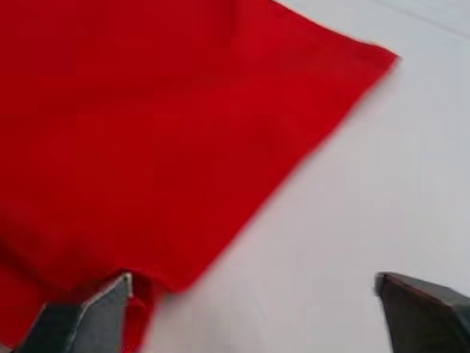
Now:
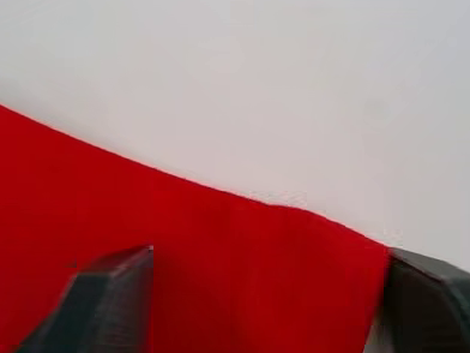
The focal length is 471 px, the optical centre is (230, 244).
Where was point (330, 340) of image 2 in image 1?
[271, 59]
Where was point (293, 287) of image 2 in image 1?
[258, 44]
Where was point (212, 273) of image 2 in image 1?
[226, 39]
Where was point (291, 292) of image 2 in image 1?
[258, 46]
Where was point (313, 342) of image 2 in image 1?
[265, 59]
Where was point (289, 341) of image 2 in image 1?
[256, 58]
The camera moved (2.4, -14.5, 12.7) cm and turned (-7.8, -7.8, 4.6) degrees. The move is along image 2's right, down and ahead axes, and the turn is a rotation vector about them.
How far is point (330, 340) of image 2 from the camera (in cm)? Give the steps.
In image 1: (271, 59)
Lens distortion: small
Corrected for the turn = (271, 59) rotated by (7.8, 7.8, -4.6) degrees = (323, -30)
Parallax in y = -30 - 340 = -370 px
Pixels from centre = -30 - 244 = -274 px
Depth = (focal length * move down - pixels from centre * move ahead) / parallax = (471 * (-14.5) - (-274) * 12.7) / (-370) = (-6829.5 - (-3479.8)) / (-370) = -3349.7 / (-370) = 9.1 cm
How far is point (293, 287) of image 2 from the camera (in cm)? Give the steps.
In image 1: (258, 44)
Lens distortion: small
Corrected for the turn = (258, 44) rotated by (7.8, 7.8, -4.6) degrees = (307, -45)
Parallax in y = -45 - 287 = -332 px
Pixels from centre = -45 - 244 = -289 px
Depth = (focal length * move down - pixels from centre * move ahead) / parallax = (471 * (-14.5) - (-289) * 12.7) / (-332) = (-6829.5 - (-3670.3)) / (-332) = -3159.2 / (-332) = 9.5 cm
